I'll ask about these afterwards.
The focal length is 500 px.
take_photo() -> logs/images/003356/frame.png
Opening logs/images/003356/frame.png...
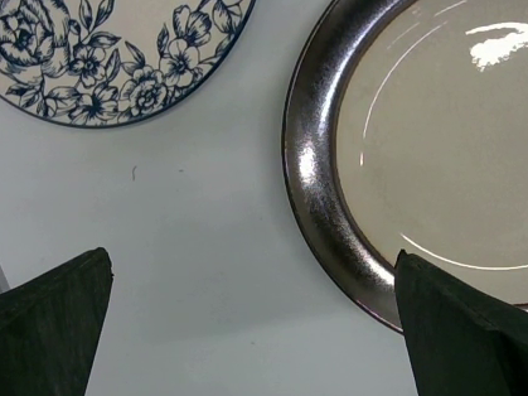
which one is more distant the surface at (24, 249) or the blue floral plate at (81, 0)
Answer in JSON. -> {"answer": "surface at (24, 249)"}
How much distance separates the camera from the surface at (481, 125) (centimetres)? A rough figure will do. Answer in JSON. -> {"answer_cm": 26}
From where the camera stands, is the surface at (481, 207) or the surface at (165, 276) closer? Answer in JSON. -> {"answer": "surface at (481, 207)"}
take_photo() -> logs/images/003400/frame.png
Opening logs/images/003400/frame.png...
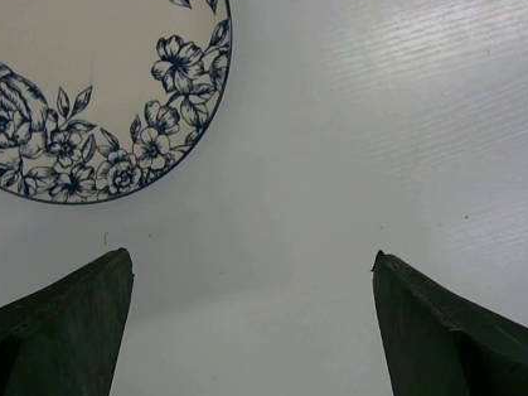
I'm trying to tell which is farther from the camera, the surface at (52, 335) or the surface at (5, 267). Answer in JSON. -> {"answer": "surface at (5, 267)"}
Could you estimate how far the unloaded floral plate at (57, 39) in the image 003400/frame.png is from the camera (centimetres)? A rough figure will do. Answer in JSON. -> {"answer_cm": 32}
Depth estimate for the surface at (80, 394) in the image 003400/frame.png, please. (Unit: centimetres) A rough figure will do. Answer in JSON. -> {"answer_cm": 11}
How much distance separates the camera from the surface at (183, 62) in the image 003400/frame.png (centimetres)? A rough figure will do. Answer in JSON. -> {"answer_cm": 32}
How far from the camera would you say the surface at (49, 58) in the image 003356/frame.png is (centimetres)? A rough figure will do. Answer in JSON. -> {"answer_cm": 30}
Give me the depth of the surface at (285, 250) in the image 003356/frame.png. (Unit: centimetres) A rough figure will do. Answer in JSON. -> {"answer_cm": 31}
